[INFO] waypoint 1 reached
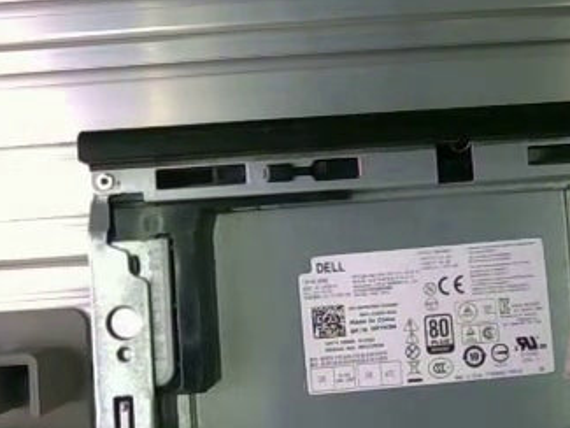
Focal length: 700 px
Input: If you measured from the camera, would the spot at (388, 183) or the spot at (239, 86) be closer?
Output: the spot at (388, 183)
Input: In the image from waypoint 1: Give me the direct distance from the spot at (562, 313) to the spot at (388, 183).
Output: 6.9cm
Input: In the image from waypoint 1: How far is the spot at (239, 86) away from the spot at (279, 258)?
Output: 18.9cm
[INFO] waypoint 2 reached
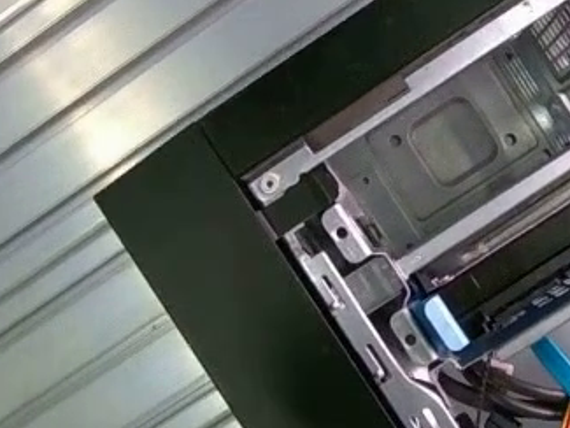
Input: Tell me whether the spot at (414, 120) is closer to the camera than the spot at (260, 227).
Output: nope
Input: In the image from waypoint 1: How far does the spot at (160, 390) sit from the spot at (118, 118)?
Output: 21.7cm
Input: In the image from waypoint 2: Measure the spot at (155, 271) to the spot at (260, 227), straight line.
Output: 3.1cm
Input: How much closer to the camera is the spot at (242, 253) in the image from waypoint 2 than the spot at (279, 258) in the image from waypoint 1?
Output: 3.0cm
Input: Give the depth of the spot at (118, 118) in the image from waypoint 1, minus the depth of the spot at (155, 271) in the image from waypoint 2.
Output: 19.7cm
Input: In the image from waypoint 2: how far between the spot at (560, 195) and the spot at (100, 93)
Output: 26.1cm
